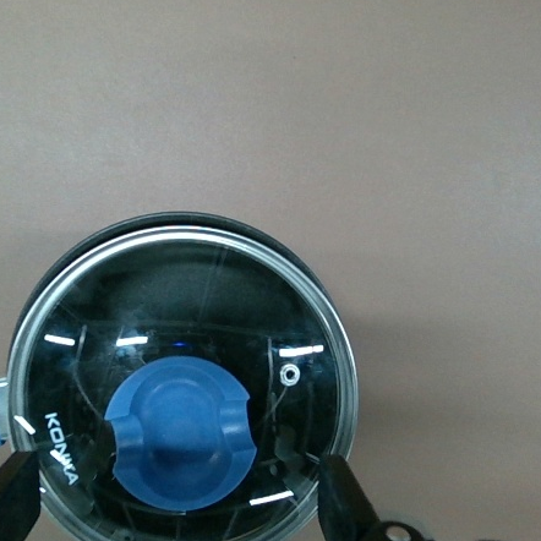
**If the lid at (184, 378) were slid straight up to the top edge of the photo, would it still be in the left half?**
yes

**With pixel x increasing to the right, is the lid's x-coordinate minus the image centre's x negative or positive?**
negative

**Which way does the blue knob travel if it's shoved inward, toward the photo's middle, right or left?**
right

